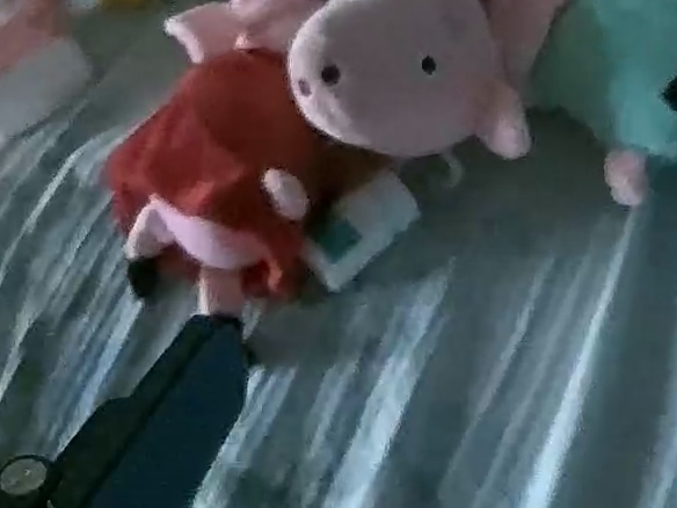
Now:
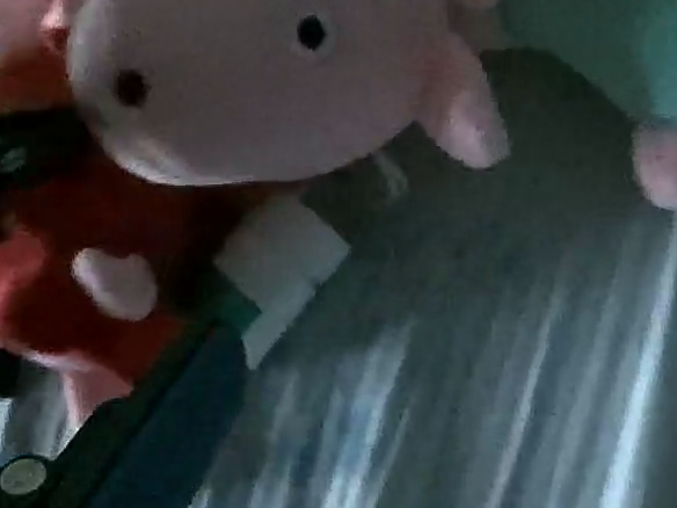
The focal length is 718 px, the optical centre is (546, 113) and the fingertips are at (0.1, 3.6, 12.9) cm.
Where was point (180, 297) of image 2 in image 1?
[311, 222]
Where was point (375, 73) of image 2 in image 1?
[459, 95]
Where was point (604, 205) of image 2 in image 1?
[584, 202]
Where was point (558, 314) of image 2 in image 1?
[548, 267]
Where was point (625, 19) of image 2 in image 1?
[604, 82]
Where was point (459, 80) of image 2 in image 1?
[505, 106]
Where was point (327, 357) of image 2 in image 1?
[394, 284]
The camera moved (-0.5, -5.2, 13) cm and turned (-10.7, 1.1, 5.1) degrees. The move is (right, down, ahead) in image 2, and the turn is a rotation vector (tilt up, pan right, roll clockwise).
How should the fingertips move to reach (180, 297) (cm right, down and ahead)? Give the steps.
Same point in image 1: (311, 222)
Lens distortion: large, but it has little effect on this depth
Corrected for the turn = (311, 222) rotated by (10.7, -1.1, -5.1) degrees = (304, 108)
Disparity in y = 108 − 297 = -189 px
Pixels from centre = 108 − 113 = -5 px
Depth = (focal length × move down − pixels from centre × move ahead) ÷ disparity = (718 × (-5.2) − (-5) × 13) ÷ (-189) = (-3733.6 − (-65)) ÷ (-189) = -3668.6 ÷ (-189) = 19.4 cm
Right of the camera ≈ -11.2 cm
Down from the camera ≈ 5.6 cm
Offset = (right, down, depth) − fingertips = (-11.2, 5.6, 19.4) − (0.1, 3.6, 12.9) = (-11.3, 2.0, 6.5) cm
Between the fingers? no
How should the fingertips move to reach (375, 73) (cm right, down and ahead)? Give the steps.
Same point in image 1: (459, 95)
Lens distortion: small
Corrected for the turn = (459, 95) rotated by (10.7, -1.1, -5.1) degrees = (436, -33)
Disparity in y = -33 − 73 = -106 px
Pixels from centre = -33 − 113 = -146 px
Depth = (focal length × move down − pixels from centre × move ahead) ÷ disparity = (718 × (-5.2) − (-146) × 13) ÷ (-106) = (-3733.6 − (-1898)) ÷ (-106) = -1835.6 ÷ (-106) = 17.3 cm
Right of the camera = (x − centre x) × depth ÷ focal length = (375 − 546) × 17.3 ÷ 718 = -4.1 cm
Down from the camera = (y − centre y) × depth ÷ focal length = (73 − 113) × 17.3 ÷ 718 = -1.0 cm
Offset = (right, down, depth) − fingertips = (-4.1, -1.0, 17.3) − (0.1, 3.6, 12.9) = (-4.2, -4.6, 4.4) cm
Between the fingers? no
